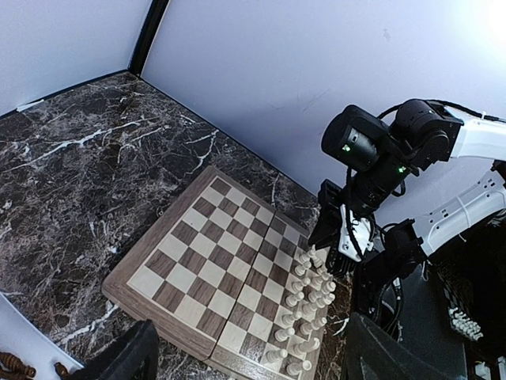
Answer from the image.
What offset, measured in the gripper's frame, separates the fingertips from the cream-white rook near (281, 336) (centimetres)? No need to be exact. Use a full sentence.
To touch the cream-white rook near (281, 336), the robot must shift its gripper 4 cm right, 21 cm down and 15 cm forward.

